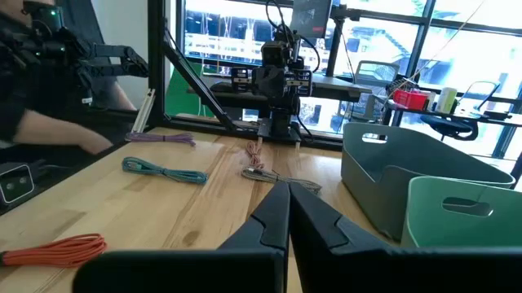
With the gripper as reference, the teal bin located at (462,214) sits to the right.
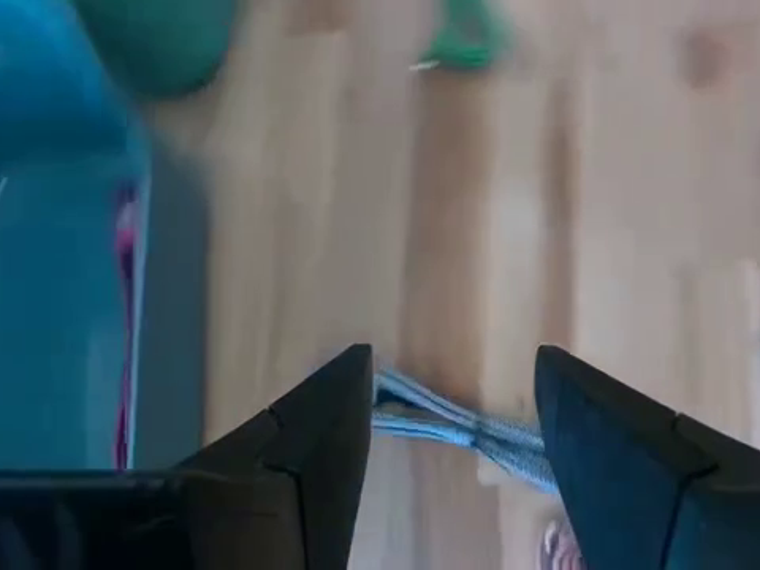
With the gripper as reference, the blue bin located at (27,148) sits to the left.
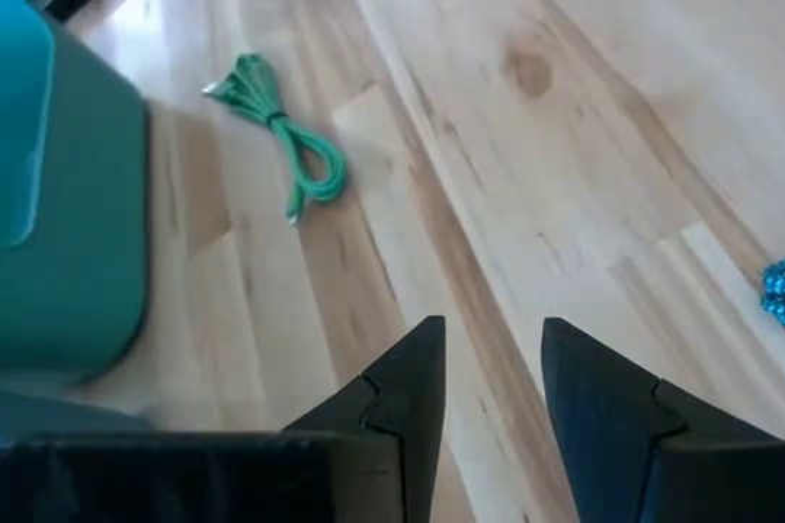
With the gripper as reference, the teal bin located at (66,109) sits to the left.
